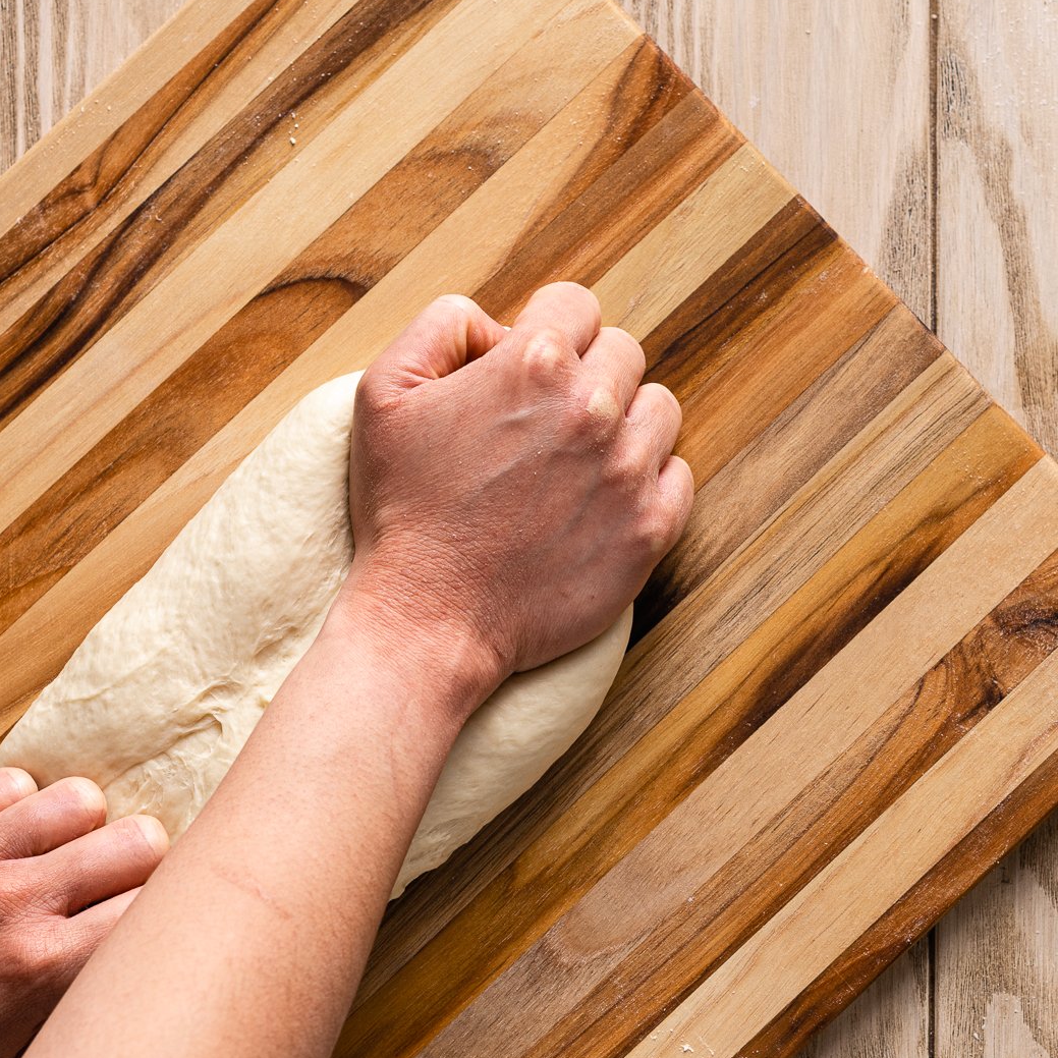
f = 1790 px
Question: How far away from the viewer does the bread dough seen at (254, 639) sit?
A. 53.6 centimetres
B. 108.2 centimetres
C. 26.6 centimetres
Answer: A.

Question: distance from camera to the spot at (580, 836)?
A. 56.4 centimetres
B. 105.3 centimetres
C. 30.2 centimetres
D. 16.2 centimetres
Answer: A.

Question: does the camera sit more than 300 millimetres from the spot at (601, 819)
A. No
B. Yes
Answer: B.

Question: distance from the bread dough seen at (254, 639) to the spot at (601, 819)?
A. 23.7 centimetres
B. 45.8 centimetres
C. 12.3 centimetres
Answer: C.

